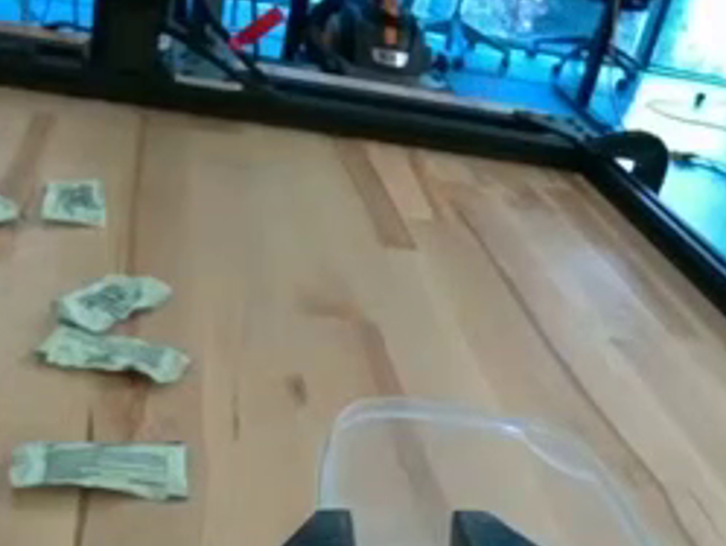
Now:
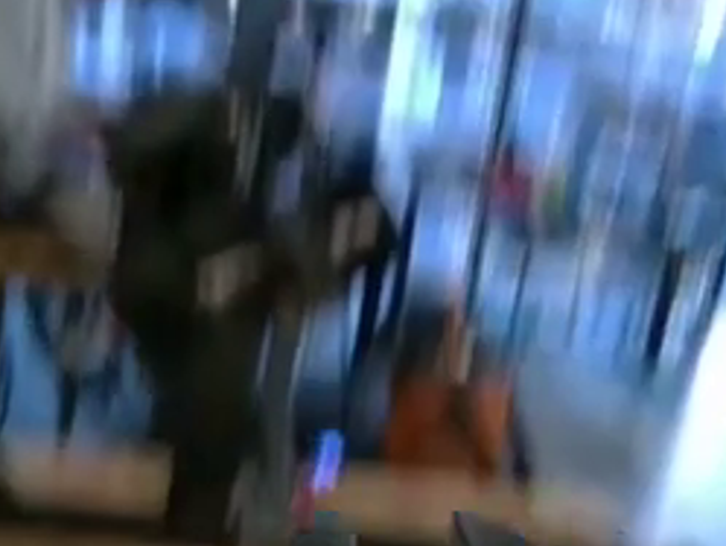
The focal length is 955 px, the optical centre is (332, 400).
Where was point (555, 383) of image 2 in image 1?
hidden
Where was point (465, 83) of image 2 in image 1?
out of view
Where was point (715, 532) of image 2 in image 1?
hidden
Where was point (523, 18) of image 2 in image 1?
out of view
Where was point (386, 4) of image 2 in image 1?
out of view
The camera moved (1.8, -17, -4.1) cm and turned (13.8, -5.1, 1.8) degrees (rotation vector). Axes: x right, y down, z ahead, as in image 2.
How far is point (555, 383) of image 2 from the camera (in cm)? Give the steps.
In image 1: hidden, so can't triangulate
Estimated depth ≈ 429.0 cm
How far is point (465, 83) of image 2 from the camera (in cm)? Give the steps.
In image 1: out of view, so can't triangulate
Estimated depth ≈ 365.2 cm
